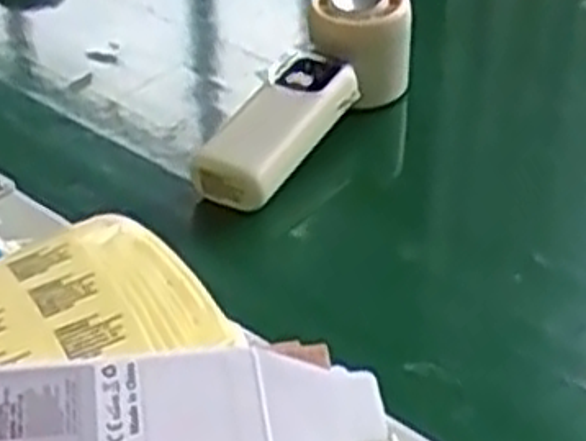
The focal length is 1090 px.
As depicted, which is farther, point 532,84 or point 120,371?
point 532,84

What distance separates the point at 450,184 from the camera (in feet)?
3.064

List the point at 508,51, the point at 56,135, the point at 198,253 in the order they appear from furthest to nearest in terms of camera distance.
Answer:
1. the point at 508,51
2. the point at 56,135
3. the point at 198,253

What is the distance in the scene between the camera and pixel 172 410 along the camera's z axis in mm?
375

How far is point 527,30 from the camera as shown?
85.0 cm

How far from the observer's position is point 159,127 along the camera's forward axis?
0.622 m

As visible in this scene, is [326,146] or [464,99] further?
[464,99]

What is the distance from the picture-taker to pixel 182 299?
1.417ft

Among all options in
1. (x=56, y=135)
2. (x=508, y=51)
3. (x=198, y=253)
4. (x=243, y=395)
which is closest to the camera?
(x=243, y=395)

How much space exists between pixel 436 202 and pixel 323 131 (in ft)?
1.282

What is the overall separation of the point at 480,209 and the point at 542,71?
13.4cm

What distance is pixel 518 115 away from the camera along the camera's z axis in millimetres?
886

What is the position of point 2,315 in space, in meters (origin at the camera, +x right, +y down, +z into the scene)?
(-0.109, 0.036, 0.410)

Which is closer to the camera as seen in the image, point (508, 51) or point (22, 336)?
point (22, 336)

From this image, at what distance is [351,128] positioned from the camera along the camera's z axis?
598mm

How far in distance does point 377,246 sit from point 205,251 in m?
0.097

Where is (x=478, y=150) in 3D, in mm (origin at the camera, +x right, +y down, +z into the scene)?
(155, -59, 913)

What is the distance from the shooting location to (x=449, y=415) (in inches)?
23.89

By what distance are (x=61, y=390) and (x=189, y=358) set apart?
0.046m

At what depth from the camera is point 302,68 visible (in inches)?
23.29

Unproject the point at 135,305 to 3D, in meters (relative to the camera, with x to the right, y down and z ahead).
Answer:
(-0.061, 0.033, 0.421)

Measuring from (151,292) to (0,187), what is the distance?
6.15 inches

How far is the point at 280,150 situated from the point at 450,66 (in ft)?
1.276
